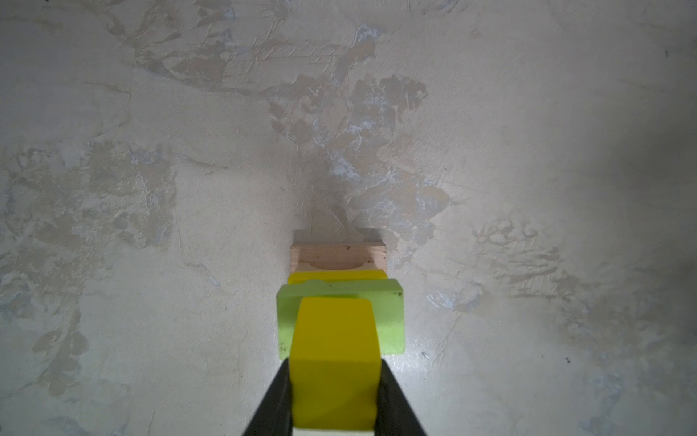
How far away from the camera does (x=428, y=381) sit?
0.210m

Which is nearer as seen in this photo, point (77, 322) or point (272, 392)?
point (272, 392)

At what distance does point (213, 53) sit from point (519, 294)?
1.029 ft

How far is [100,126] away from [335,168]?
7.67 inches

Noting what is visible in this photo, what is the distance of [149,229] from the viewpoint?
20.3cm

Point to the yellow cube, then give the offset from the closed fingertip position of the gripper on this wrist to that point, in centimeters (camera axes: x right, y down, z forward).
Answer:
(334, 362), offset (0.1, -0.6, -1.7)

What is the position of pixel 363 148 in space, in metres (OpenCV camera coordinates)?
(0.023, -0.048, 0.200)

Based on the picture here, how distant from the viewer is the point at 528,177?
201mm

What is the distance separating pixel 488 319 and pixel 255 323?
19.8 centimetres

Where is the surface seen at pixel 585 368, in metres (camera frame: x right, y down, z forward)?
(0.216, 0.126, 0.209)

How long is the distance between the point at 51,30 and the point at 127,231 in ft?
0.534

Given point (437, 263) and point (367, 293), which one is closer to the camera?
point (367, 293)

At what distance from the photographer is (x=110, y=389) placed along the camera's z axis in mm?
211

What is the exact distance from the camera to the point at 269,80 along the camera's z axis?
19.7 cm

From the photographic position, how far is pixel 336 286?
0.121 metres

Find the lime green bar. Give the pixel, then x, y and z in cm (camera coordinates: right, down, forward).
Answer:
(390, 313), at (2.6, 4.5, 11.4)

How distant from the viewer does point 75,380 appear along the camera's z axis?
0.211m

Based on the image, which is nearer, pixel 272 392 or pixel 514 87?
pixel 272 392

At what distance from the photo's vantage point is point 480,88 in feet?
0.646
